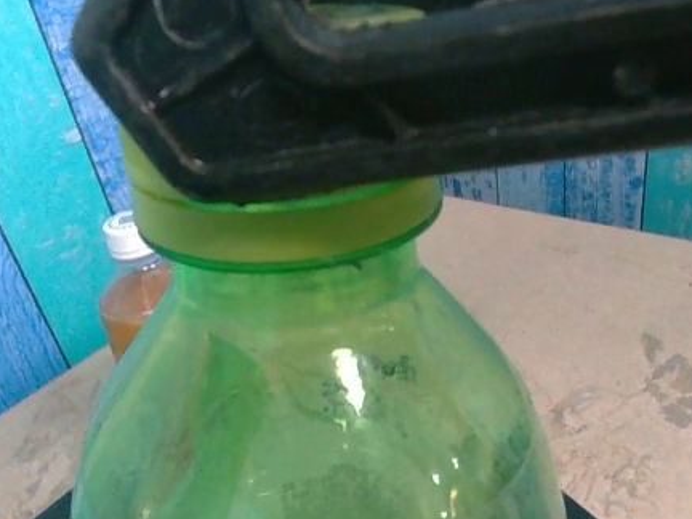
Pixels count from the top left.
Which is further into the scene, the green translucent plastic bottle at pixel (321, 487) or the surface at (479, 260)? The surface at (479, 260), I'd say.
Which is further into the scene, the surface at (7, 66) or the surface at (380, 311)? The surface at (7, 66), I'd say.
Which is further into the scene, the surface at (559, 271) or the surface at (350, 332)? The surface at (559, 271), I'd say.
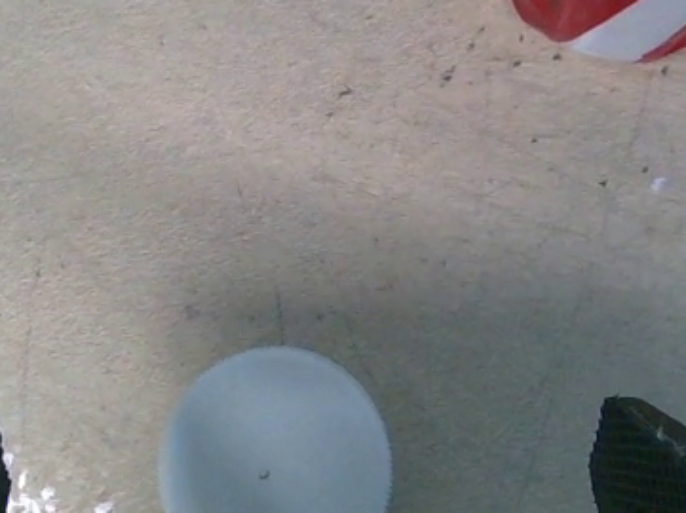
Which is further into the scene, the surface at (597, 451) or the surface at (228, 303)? The surface at (228, 303), I'd say.
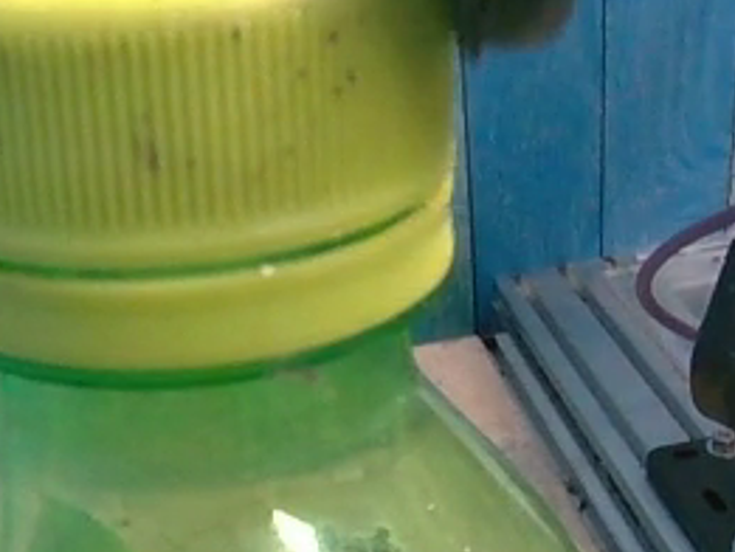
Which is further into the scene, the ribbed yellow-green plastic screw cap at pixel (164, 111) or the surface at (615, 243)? The surface at (615, 243), I'd say.
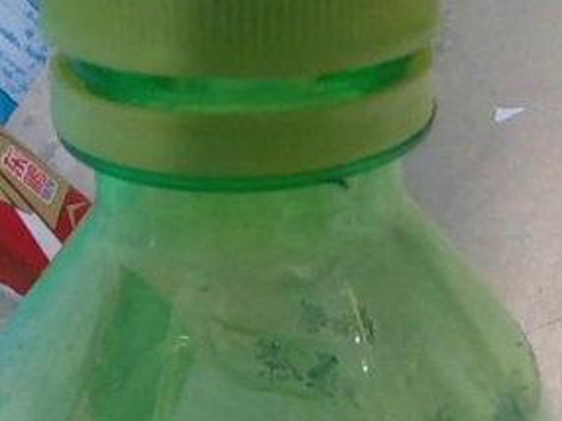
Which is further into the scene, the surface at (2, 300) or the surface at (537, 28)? The surface at (2, 300), I'd say.
